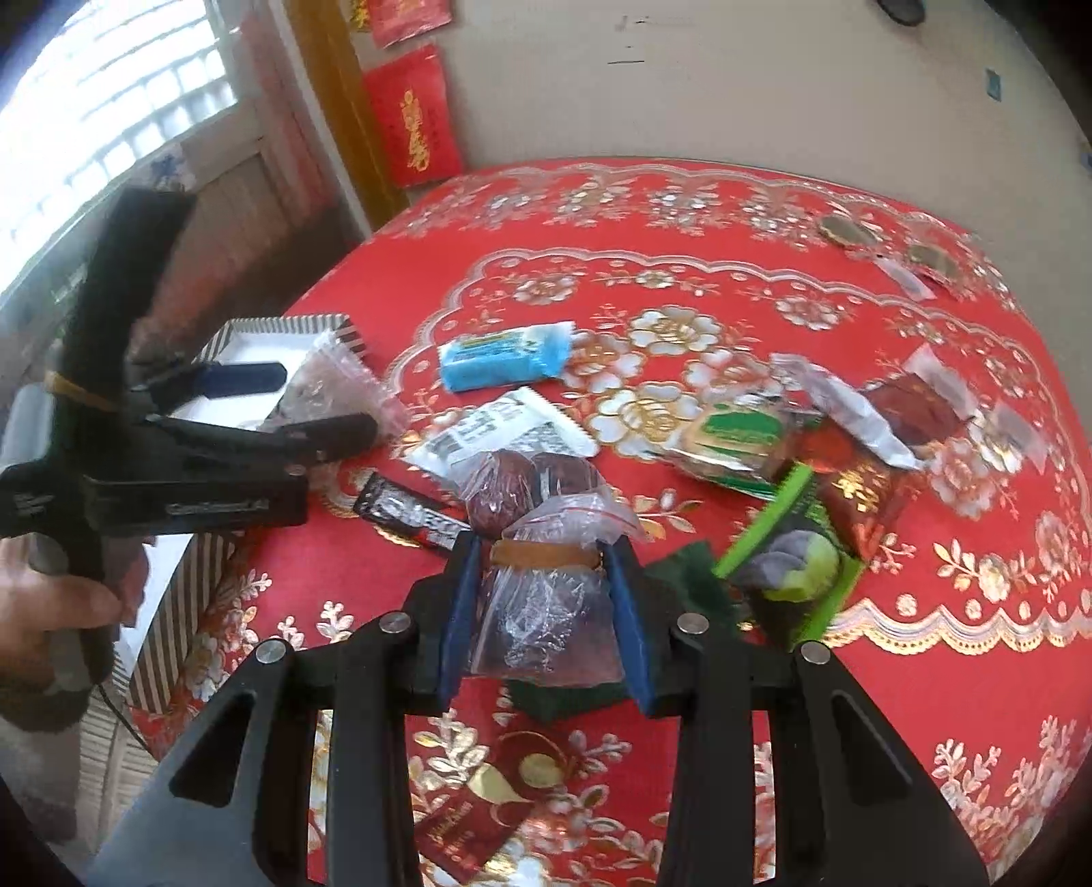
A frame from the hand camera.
For the blue packet seen at (517, 355) to get to the dark green packet seen at (790, 565), it must be dragged across the image to the right.
The displacement taking the blue packet seen at (517, 355) to the white packet seen at (521, 420), expressed in the camera's left/right, up/down and forward/back, is 3mm to the right, 38mm down and 23mm back.
The way the blue packet seen at (517, 355) must go, vertically in the frame, to land at the dark green packet seen at (790, 565) is down.
depth from camera, the blue packet seen at (517, 355) vs the dark green packet seen at (790, 565): farther
